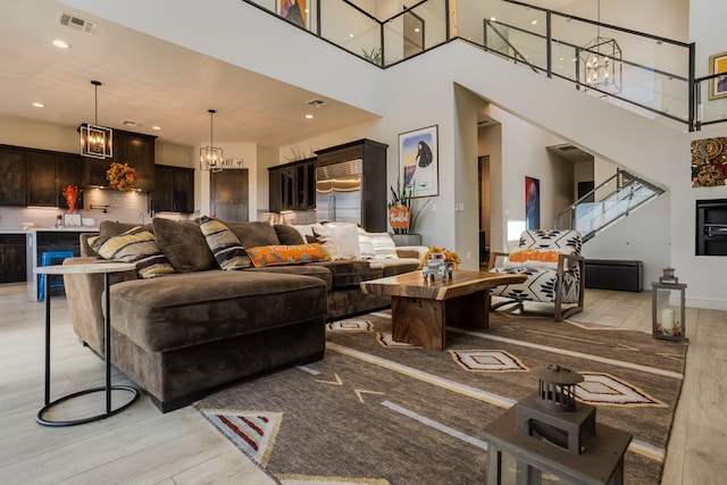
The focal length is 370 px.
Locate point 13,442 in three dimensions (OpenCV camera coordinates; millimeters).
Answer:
(-1347, 768, 1403)

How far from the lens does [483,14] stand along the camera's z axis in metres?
5.55

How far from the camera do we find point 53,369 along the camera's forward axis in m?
2.16

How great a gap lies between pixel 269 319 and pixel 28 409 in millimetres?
1130

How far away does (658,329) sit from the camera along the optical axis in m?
2.75

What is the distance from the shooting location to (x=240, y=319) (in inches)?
69.8

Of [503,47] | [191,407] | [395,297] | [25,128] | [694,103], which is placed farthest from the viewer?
[25,128]

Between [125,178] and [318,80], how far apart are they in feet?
14.3

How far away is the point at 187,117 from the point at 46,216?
338 centimetres

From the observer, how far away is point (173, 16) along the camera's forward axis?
380cm

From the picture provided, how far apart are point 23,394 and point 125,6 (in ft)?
11.5

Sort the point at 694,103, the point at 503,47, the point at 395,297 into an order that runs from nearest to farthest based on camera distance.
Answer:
the point at 395,297 < the point at 694,103 < the point at 503,47

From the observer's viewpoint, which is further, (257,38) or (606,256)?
(606,256)

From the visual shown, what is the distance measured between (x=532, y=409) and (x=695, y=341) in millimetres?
2928

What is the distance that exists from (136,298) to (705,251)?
5.37 meters

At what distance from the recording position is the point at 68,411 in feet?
5.40

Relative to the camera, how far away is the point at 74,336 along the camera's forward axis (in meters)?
2.91

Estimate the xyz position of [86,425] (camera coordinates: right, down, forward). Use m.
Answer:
(-1.16, 0.76, 1.53)

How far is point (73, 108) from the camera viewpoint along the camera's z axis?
18.9 ft

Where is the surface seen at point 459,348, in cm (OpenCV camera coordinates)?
(66, 73, 252)

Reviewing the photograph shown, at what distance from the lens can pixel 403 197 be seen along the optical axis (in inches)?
228

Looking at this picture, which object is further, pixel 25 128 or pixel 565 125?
pixel 25 128

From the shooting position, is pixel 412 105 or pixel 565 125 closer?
pixel 565 125
